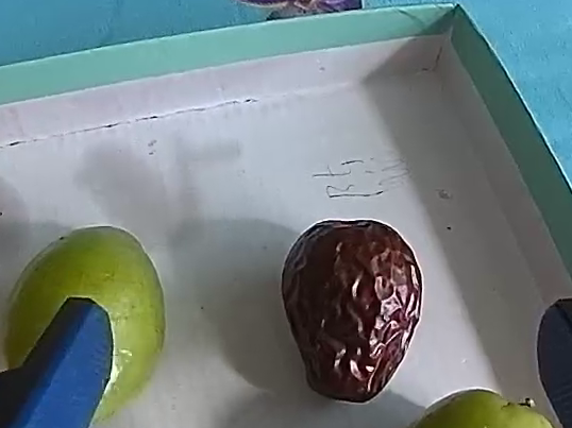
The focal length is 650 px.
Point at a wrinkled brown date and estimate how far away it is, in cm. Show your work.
Position in the image: (350, 274)
Opposite edges: (285, 311), (419, 311)
Apparent size = 419 - 285 = 134 px
True size ~ 3.2 cm
Depth = focal length * true size / apparent size = 650 * 3.2 / 134 = 15.5 cm
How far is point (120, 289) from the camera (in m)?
0.136
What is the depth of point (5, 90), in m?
0.178
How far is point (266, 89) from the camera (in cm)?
20.9
